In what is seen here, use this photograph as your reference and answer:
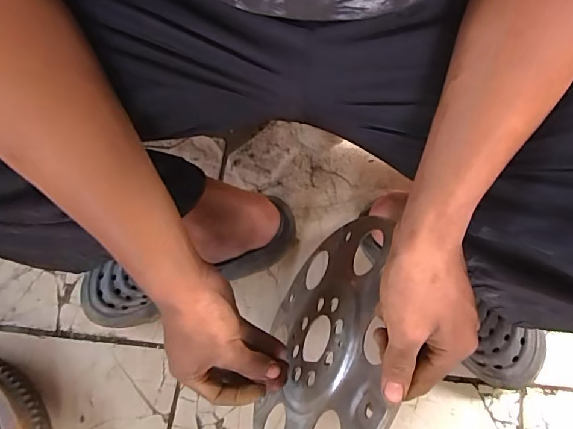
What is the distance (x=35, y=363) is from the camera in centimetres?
61.0

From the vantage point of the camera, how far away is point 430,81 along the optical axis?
1.132 feet

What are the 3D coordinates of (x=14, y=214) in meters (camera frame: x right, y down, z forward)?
(-0.218, 0.002, 0.412)

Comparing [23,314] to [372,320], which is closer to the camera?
[372,320]

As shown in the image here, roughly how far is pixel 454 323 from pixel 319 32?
224 mm

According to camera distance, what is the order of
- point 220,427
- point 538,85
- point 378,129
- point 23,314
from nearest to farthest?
point 538,85, point 378,129, point 220,427, point 23,314

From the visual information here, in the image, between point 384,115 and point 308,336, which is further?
point 308,336

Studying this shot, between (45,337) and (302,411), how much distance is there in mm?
369

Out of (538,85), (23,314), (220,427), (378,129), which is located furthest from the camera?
(23,314)

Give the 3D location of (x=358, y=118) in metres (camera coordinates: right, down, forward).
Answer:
(0.059, -0.076, 0.377)

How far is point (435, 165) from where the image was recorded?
29.8 centimetres

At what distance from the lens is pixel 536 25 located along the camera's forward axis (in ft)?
0.846

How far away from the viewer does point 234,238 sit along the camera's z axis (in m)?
0.536

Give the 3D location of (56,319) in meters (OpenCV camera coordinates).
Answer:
(-0.287, 0.134, 0.629)

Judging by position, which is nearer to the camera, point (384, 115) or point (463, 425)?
point (384, 115)

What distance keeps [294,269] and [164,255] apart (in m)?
0.263

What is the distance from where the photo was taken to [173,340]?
0.402 metres

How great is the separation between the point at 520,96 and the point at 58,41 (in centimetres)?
28.3

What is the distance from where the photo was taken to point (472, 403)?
521 mm

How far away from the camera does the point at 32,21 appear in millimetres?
303

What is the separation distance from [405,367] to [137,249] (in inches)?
8.40

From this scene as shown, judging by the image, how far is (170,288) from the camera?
1.251 ft

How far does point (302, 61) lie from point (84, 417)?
1.579 ft
